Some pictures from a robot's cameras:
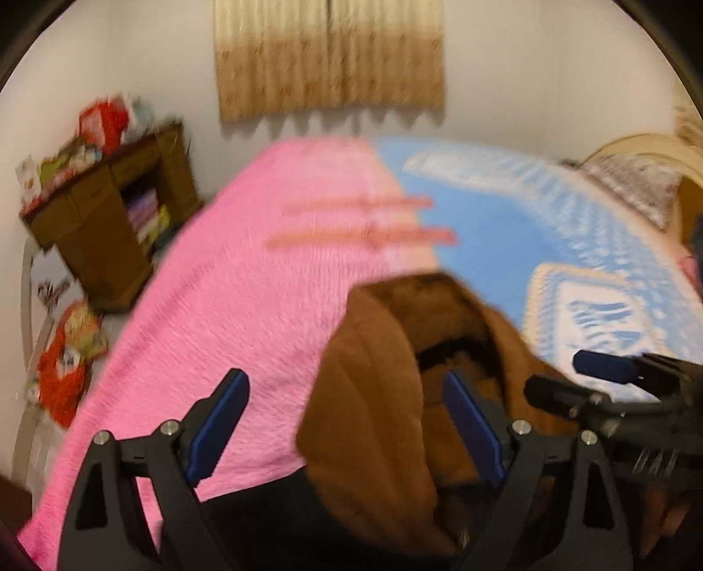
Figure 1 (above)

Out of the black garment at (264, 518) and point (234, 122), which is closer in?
the black garment at (264, 518)
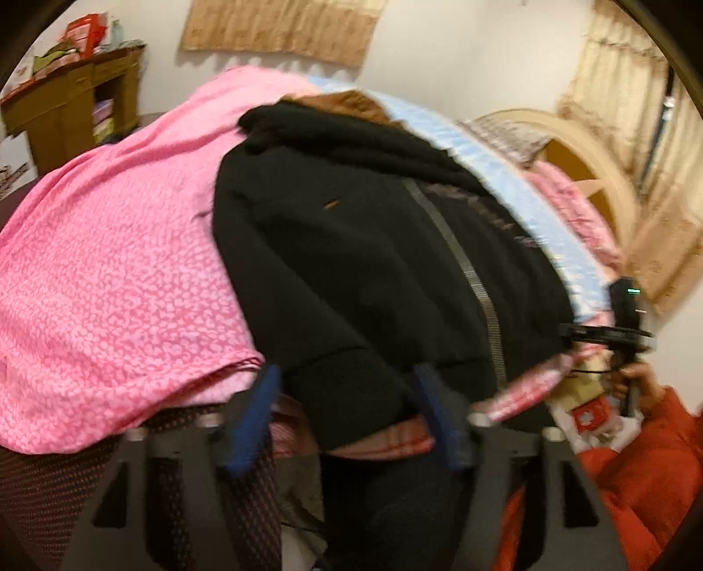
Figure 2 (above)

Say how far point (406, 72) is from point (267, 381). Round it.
about 101 in
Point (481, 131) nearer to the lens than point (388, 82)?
yes
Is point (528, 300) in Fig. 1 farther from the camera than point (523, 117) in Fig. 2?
no
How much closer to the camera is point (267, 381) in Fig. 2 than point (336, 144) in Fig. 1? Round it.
26 in
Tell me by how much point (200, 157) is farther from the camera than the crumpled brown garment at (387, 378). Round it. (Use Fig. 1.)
about 54 in
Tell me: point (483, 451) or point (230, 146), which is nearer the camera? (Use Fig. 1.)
point (483, 451)
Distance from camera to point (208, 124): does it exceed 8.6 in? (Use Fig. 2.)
yes
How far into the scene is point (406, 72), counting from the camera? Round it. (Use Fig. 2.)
about 65 in
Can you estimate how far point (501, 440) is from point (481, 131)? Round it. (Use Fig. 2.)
about 72 in
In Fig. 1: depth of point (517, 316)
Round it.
about 10 in
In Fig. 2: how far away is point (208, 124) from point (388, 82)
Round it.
about 86 in
